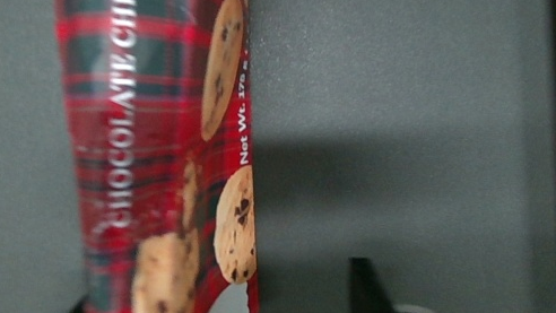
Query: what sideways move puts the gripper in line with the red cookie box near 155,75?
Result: left 1.4 cm
